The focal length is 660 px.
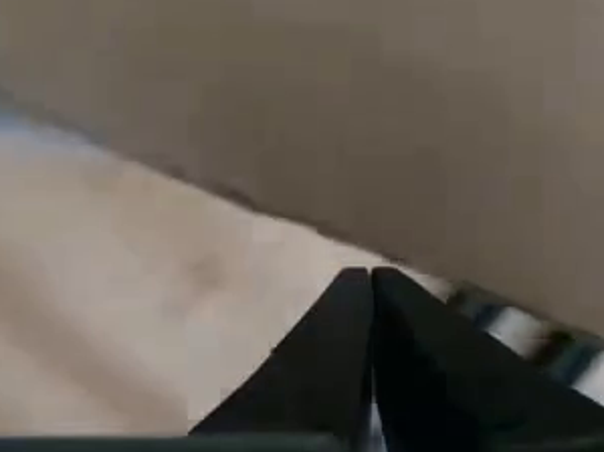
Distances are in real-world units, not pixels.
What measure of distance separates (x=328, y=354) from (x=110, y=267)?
0.222 meters

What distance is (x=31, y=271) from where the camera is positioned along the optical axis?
27.3cm

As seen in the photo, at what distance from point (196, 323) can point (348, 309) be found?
210mm

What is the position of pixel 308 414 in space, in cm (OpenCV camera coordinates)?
(0.1, 1.7, 6.0)

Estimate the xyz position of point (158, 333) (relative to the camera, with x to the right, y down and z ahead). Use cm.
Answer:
(-6.1, 4.6, 28.4)

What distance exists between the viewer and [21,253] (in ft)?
0.892

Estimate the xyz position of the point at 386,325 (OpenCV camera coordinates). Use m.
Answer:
(0.011, 0.013, 0.087)

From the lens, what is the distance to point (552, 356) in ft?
1.056

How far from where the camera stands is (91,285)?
27.8 cm

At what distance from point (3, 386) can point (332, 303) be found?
23.2cm

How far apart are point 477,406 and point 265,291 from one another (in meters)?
0.232

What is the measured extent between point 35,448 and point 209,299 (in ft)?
0.836

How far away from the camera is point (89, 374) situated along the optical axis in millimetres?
279

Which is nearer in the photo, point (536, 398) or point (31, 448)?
point (31, 448)

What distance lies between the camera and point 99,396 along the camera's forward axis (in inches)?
11.05

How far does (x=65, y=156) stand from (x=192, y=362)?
0.103 m

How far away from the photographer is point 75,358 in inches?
10.94

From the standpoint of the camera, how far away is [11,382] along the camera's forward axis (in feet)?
0.898

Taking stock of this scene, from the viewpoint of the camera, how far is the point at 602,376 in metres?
0.323
